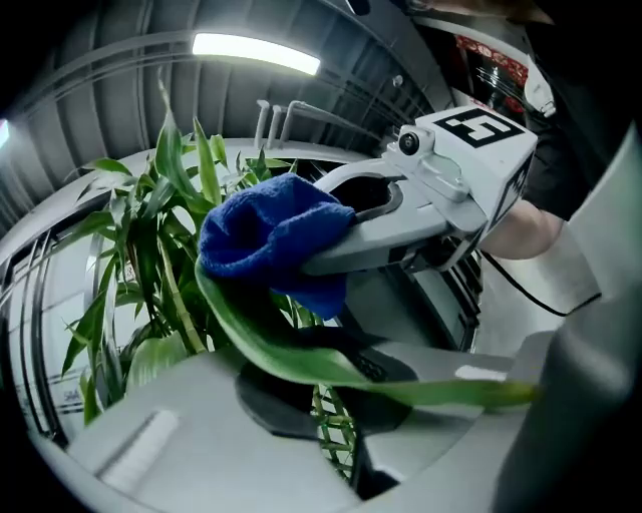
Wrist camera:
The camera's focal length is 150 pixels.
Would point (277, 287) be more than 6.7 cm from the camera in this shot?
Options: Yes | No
Yes
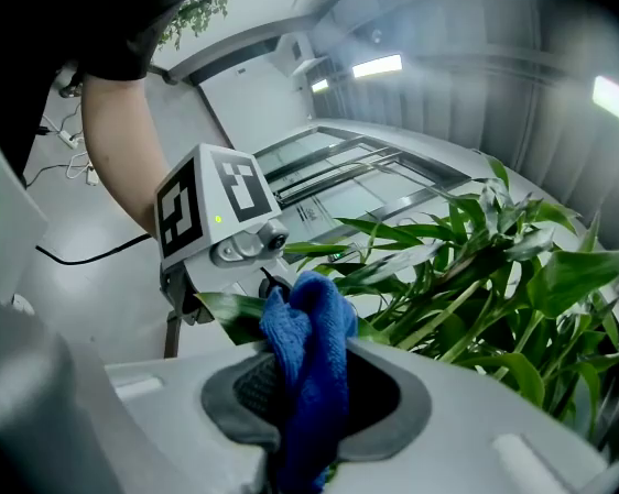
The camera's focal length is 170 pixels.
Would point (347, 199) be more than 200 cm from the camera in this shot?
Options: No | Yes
No
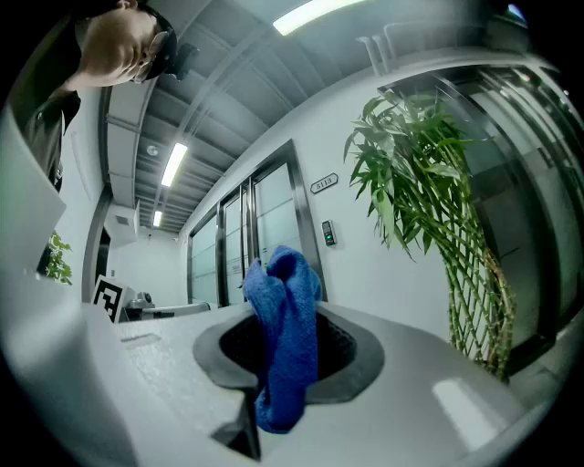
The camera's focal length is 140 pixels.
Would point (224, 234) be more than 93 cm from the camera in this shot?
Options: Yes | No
Yes
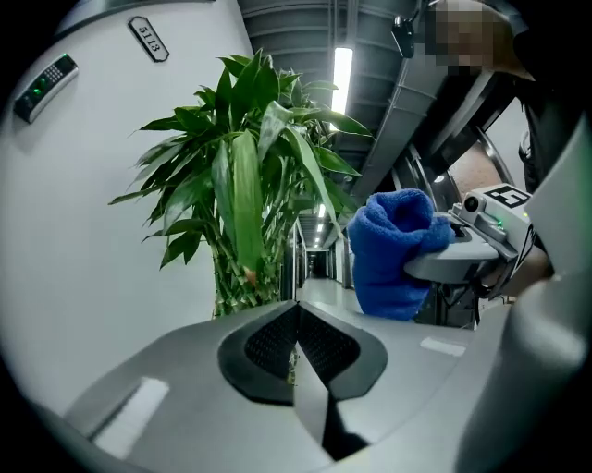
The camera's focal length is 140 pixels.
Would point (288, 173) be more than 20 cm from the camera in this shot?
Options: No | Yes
Yes
